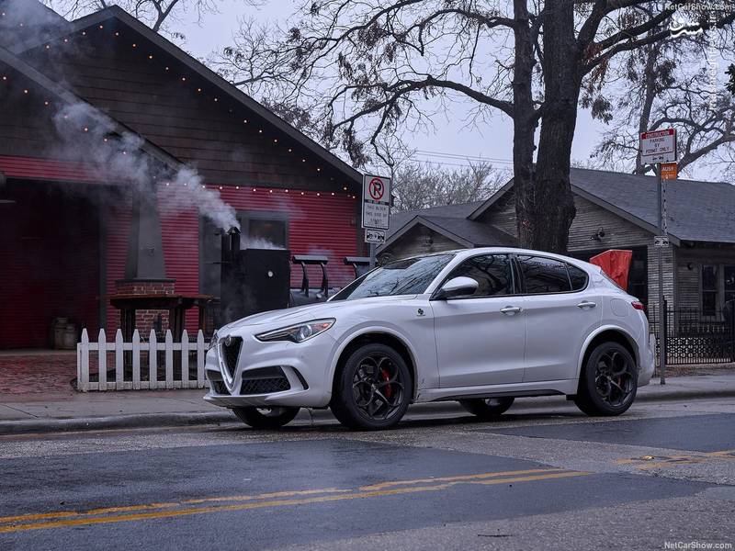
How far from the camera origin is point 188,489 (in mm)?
6414

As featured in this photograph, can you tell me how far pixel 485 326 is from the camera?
10.3 metres

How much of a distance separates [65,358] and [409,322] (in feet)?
36.0

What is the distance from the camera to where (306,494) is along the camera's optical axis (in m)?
6.22

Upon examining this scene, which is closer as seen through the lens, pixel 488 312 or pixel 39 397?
pixel 488 312

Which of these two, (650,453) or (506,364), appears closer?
(650,453)

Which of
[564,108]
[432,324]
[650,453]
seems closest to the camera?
[650,453]

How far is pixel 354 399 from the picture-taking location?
9.54m

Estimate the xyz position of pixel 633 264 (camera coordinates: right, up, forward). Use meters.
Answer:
(7.70, 0.33, 30.47)

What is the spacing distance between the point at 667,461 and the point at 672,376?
39.7ft

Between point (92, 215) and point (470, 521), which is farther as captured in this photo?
point (92, 215)

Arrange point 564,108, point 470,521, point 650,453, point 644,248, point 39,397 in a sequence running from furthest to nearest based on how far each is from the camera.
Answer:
point 644,248
point 564,108
point 39,397
point 650,453
point 470,521

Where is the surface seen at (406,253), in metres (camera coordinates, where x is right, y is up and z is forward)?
(1.36, 0.75, 36.78)

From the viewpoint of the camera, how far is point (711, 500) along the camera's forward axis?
6.02 m

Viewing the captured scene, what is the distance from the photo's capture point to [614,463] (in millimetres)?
7496

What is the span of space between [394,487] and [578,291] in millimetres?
5203

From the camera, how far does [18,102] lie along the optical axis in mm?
18812

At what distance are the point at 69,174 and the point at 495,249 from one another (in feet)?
36.7

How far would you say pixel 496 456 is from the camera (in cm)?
783

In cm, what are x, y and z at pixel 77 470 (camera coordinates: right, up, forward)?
(-199, -134, 721)

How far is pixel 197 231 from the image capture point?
856 inches

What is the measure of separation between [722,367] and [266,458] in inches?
613

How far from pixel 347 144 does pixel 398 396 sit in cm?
1649
